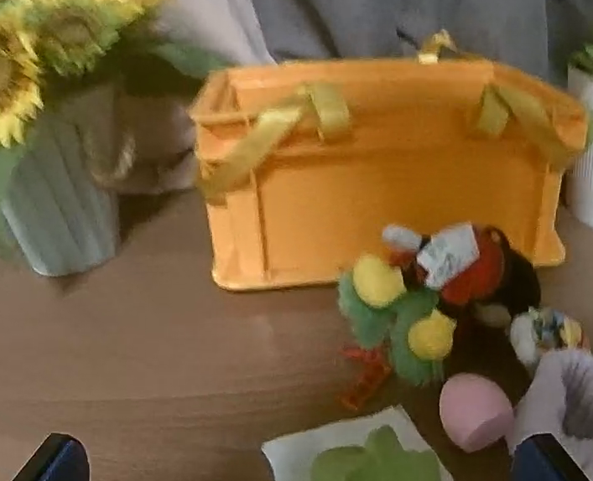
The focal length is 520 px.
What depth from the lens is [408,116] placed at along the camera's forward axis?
0.33m

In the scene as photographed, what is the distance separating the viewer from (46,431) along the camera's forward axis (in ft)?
0.91

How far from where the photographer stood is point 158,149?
0.57 metres

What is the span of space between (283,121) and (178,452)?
20.6 centimetres

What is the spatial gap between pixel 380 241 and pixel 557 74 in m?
0.38

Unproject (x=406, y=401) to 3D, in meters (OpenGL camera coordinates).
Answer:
(0.065, -0.094, -0.288)

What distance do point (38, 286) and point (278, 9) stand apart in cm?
38.7

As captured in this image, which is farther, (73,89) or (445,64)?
(445,64)

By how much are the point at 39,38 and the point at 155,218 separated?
0.26m

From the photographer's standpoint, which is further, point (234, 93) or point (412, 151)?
point (234, 93)

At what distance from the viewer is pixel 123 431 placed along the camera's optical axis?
10.98 inches

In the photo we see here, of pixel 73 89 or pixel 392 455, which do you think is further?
pixel 73 89

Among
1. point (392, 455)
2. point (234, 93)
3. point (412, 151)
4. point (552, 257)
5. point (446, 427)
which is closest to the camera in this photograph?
point (392, 455)

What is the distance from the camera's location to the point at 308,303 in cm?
37.9

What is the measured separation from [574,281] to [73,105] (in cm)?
42.1

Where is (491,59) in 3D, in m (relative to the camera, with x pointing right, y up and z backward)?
(0.202, 0.193, -0.492)

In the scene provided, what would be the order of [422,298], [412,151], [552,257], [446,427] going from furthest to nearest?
[552,257] → [412,151] → [422,298] → [446,427]

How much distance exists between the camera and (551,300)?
0.36 m

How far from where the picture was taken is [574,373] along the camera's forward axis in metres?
0.23

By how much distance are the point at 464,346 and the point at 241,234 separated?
174 millimetres

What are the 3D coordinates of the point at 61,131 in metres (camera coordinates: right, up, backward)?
(-0.181, 0.088, -0.366)

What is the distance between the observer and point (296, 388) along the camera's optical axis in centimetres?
30.4

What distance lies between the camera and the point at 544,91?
38.0 cm
